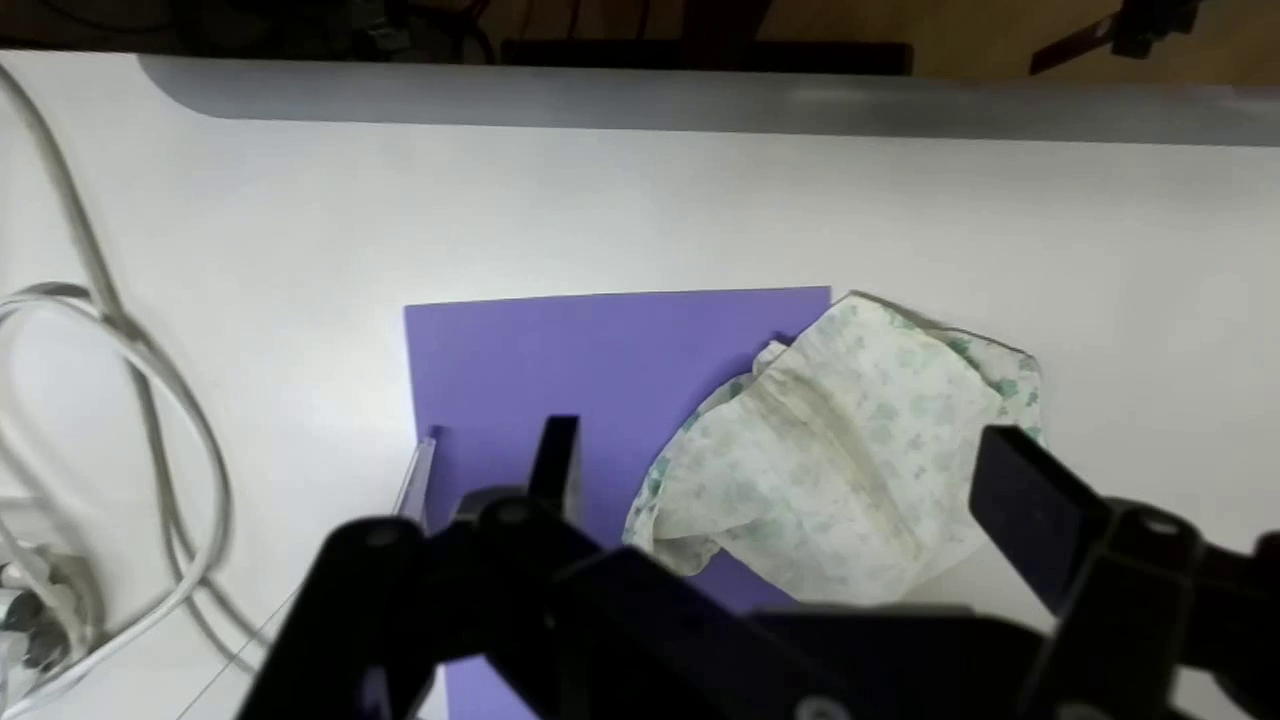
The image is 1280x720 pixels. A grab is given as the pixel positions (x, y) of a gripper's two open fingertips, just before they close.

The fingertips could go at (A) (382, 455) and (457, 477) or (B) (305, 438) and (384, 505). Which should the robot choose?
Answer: A

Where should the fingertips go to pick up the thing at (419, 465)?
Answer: [[398, 468], [440, 476]]

